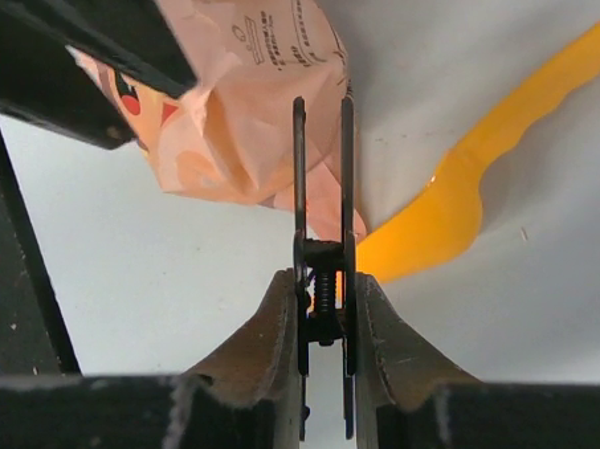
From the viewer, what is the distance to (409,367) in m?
0.080

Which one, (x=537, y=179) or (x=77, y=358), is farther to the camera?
(x=77, y=358)

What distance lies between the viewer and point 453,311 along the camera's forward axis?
309 millimetres

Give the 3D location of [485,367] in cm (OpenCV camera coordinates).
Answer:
(11.0, 8.5, 30.0)

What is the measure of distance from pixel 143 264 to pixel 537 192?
0.278 metres

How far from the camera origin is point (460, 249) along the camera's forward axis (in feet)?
0.906

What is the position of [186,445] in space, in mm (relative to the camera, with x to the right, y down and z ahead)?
(-8, 16, 39)

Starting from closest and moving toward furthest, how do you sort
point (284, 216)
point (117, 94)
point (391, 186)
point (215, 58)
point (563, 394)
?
1. point (563, 394)
2. point (215, 58)
3. point (117, 94)
4. point (391, 186)
5. point (284, 216)

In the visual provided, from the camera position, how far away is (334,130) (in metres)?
0.292

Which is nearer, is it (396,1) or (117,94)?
(117,94)

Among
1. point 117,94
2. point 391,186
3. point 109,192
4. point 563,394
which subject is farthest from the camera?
point 109,192

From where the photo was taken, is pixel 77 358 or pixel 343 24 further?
pixel 77 358

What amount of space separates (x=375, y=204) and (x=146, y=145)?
0.466 ft

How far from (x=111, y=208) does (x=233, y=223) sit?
0.347ft

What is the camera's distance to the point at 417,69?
1.069ft

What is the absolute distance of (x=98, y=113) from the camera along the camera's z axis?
18.0 centimetres

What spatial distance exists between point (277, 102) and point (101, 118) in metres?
0.084

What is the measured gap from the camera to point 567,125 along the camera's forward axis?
0.291 m

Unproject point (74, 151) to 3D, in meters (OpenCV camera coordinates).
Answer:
(-0.178, -0.058, 0.423)

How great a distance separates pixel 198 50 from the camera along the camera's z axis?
0.674 ft

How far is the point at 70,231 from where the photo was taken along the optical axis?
420 mm

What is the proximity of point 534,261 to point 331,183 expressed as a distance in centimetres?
12.8

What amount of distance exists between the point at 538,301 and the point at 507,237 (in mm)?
41
